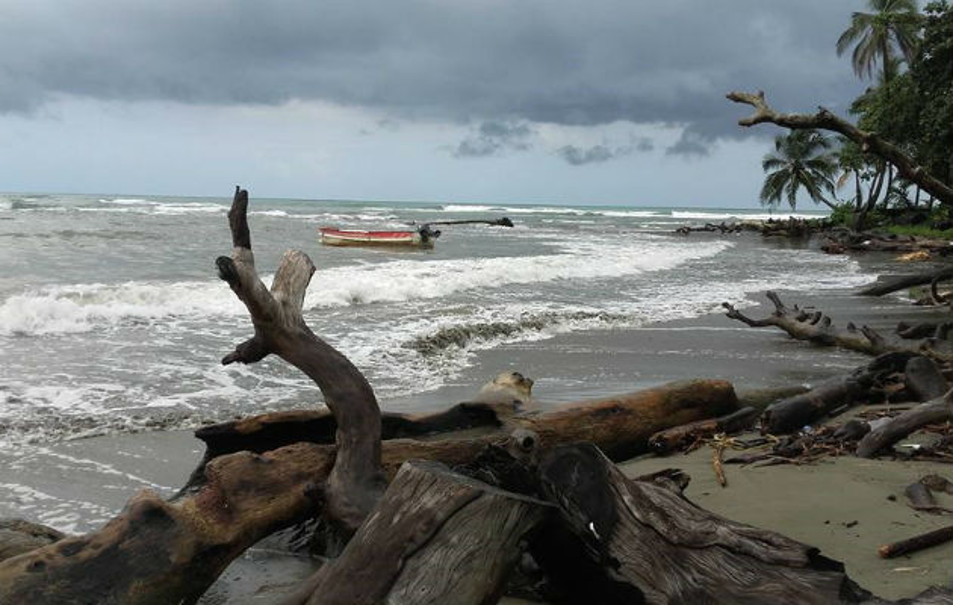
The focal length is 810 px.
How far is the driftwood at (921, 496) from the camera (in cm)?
386.3
